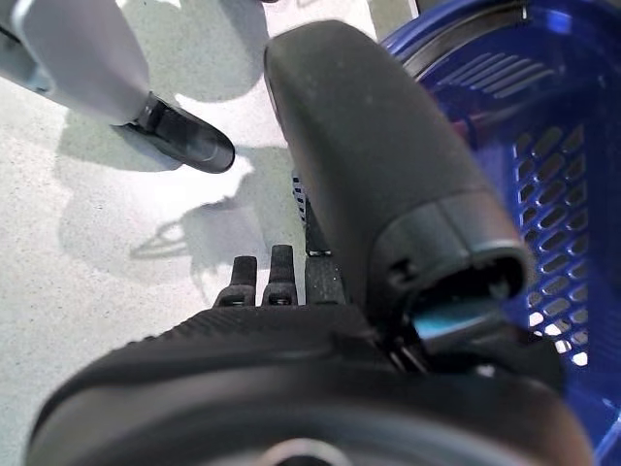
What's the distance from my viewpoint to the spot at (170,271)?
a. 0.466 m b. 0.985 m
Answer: a.
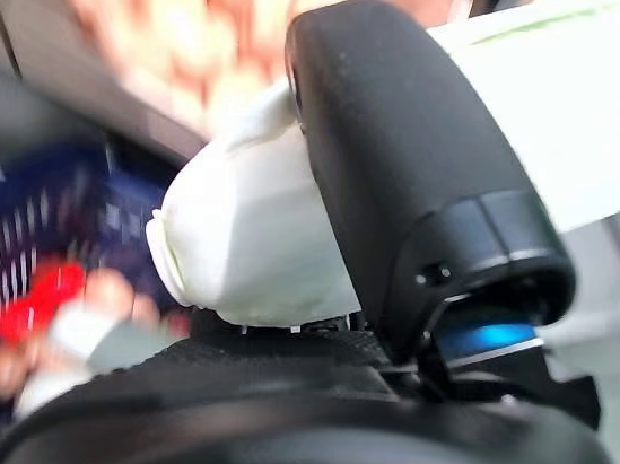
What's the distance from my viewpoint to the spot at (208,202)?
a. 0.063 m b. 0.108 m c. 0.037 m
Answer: b.
